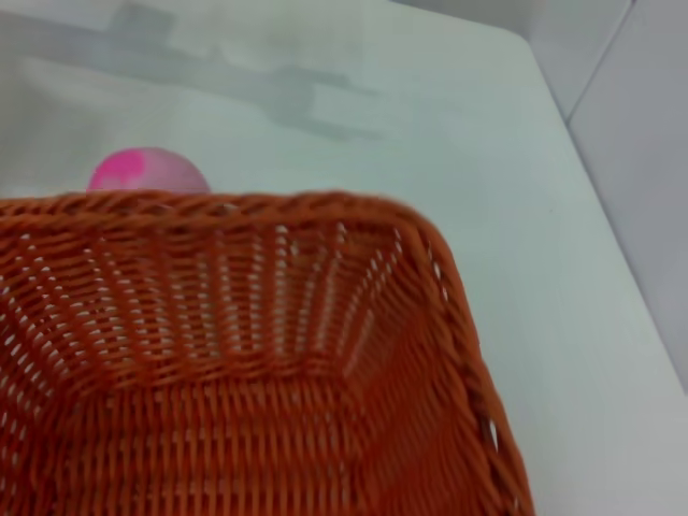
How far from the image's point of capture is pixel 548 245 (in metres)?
0.47

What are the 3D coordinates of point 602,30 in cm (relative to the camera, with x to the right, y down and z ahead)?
(20.9, -19.0, 54.6)

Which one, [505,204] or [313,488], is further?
[505,204]

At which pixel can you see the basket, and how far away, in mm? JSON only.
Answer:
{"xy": [238, 376], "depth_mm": 329}

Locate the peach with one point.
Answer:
[146, 173]

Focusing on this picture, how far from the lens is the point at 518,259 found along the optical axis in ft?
1.49

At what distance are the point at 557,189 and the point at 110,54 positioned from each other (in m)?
0.36

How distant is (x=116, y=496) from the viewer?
27.8 centimetres

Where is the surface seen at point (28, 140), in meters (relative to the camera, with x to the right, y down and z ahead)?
(-0.204, -0.076, 0.416)

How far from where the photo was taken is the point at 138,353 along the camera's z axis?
0.31 metres

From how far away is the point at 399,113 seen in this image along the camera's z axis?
1.787 ft

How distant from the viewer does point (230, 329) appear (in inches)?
12.15

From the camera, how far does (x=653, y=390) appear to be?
0.40 metres

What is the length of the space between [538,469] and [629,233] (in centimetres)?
21.5

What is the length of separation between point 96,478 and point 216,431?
5.4 cm

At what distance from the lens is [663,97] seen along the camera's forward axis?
1.487 feet

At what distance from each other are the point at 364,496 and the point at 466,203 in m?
0.25

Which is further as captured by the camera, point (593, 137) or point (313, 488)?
point (593, 137)
